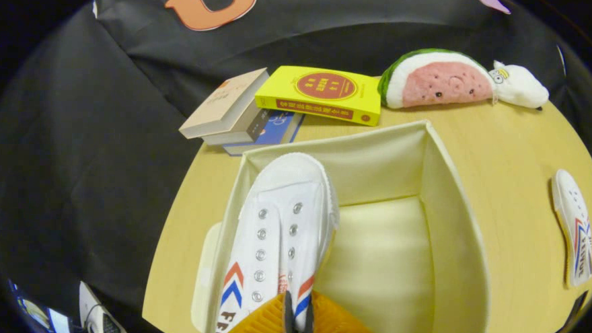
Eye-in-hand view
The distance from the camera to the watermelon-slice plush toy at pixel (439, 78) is 0.343 metres.
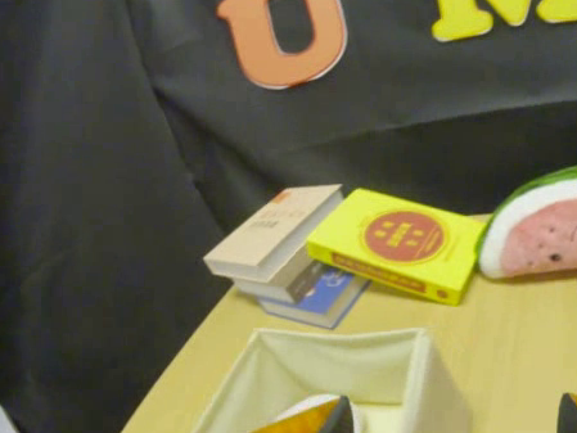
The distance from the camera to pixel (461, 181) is 0.819 metres.
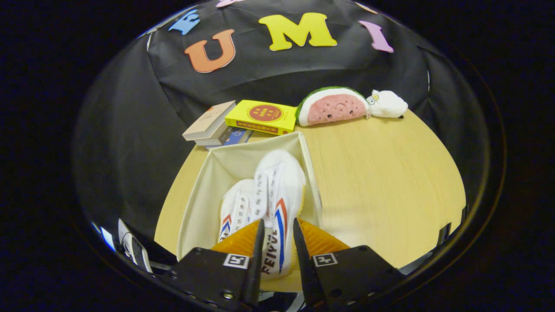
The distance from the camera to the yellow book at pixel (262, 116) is 0.498 metres.
